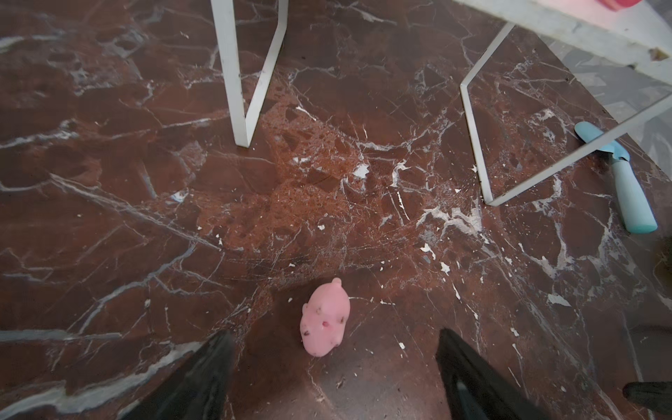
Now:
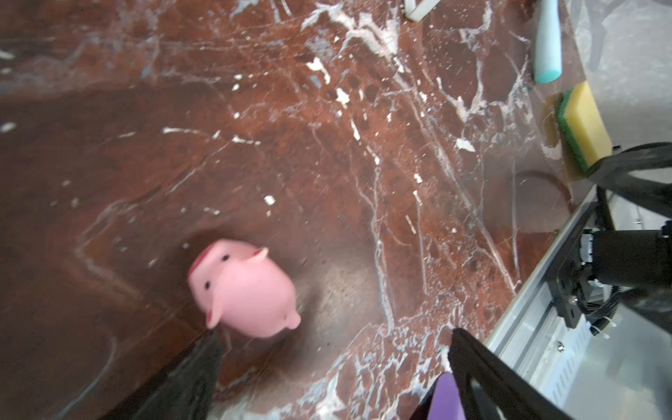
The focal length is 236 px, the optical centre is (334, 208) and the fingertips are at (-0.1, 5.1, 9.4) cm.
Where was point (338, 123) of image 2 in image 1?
[444, 287]
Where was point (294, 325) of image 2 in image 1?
out of view
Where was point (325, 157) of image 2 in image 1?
[436, 313]
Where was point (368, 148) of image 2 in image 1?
[468, 305]
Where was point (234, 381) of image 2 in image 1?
out of view
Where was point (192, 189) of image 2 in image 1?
[359, 335]
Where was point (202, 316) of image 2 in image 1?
out of view
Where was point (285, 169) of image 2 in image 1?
[410, 322]
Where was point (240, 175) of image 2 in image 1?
[384, 326]
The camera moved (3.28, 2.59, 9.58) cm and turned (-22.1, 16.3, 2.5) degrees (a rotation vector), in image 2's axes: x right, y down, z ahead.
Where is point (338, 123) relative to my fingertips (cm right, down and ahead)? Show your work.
Match in image 1: (444, 287)
Lens distortion: small, but non-square pixels can throw off triangulation
Depth: about 15.6 cm
Right of the camera: about 0.3 cm
Down from the camera: about -5.3 cm
Offset = (right, down, depth) - fingertips = (0.3, -5.3, 15.6) - (-0.1, 5.1, 9.4) = (0.4, -10.4, 6.2) cm
Is that point where the fingertips would close? no
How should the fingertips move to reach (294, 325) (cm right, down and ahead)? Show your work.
Match in image 1: out of view, so can't triangulate
Depth: about 10.7 cm
Right of the camera: about -1.8 cm
Down from the camera: about 4.9 cm
Offset = (right, down, depth) - fingertips = (-1.8, 4.9, 10.7) - (-0.1, 5.1, 9.4) = (-1.7, -0.2, 1.3) cm
Is that point where the fingertips would close? maybe
